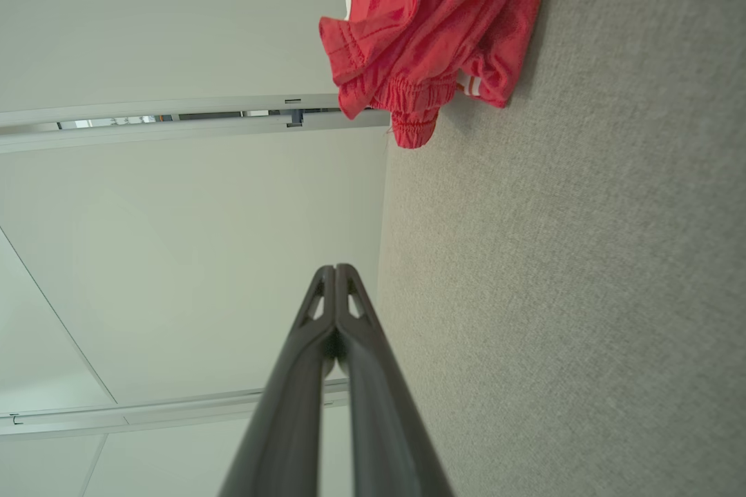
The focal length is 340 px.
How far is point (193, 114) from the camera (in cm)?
71.7
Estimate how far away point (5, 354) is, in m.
0.979
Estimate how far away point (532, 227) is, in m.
0.183
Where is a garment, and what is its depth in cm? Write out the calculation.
Position in the image: (405, 43)
Endpoints: (332, 74), (519, 74)
Size in pixels = 519 − 332 = 187 px
True size ≈ 9.5 cm
Distance = focal length × true size ÷ size in pixels = 340 × 9.5 ÷ 187 = 17.3 cm
